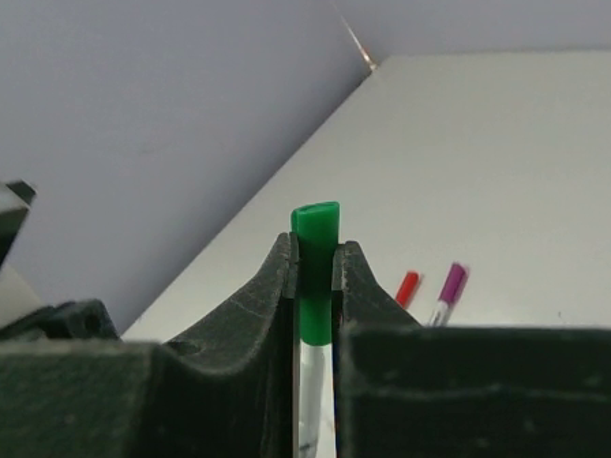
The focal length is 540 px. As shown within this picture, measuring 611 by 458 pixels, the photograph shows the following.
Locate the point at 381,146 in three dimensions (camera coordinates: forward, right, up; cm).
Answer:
(70.5, 10.1, 11.0)

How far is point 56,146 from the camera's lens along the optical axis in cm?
68.9

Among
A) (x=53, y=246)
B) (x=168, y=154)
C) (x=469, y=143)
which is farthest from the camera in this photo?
(x=168, y=154)

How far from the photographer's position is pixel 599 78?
0.552 m

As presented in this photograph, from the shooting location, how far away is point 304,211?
0.138 meters

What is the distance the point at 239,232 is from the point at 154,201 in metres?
0.132

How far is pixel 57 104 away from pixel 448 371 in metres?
0.735

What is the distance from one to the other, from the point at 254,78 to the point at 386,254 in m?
0.396

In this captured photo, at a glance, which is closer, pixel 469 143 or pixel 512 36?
pixel 469 143

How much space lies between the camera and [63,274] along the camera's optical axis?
732 millimetres

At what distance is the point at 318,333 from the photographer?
0.454 feet

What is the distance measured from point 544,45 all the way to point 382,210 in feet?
0.980

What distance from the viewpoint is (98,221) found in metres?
0.740

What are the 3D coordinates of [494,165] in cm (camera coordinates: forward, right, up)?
(55.6, 20.2, 6.8)

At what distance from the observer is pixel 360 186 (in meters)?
0.667

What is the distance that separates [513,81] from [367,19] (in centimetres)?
29.9

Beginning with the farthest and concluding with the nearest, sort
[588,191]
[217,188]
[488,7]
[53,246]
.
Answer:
[217,188] → [53,246] → [488,7] → [588,191]

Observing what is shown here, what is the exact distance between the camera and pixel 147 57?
28.37 inches

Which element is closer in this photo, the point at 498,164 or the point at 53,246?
the point at 498,164

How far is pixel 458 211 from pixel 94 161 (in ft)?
1.552

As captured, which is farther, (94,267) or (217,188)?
(217,188)

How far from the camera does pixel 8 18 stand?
2.055 ft

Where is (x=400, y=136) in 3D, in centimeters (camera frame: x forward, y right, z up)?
(69.5, 12.5, 12.2)
